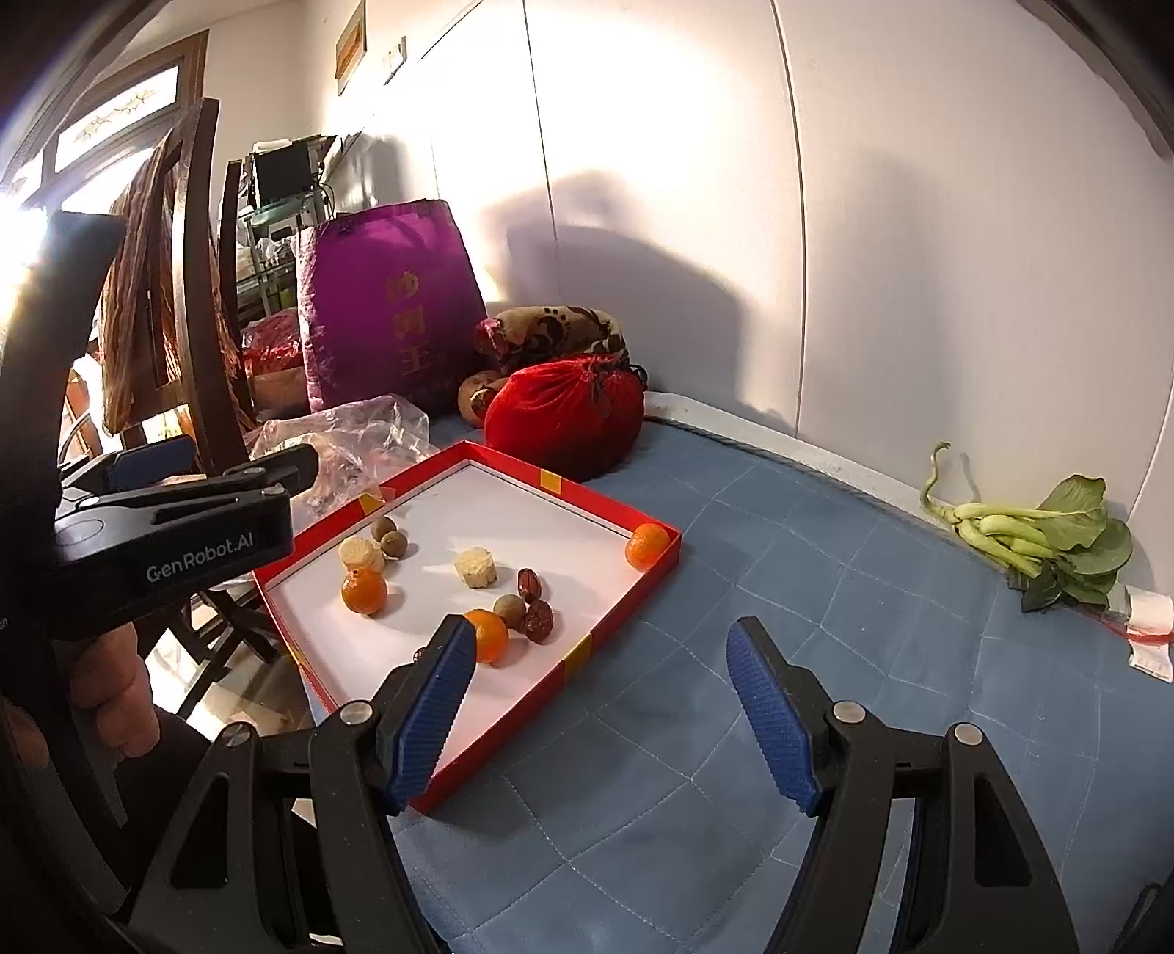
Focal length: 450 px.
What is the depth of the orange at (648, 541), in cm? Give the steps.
Actual span ≈ 3.6 cm
Edge pixels: (629, 564), (661, 526)
Span in the image = √((661 - 629)² + (564 - 526)²) = 50 px
Distance = focal length · actual span / span in the image = 450 · 3.6 / 50 = 32.4 cm
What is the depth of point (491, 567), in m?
0.32
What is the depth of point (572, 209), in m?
0.54
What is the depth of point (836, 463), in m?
0.41
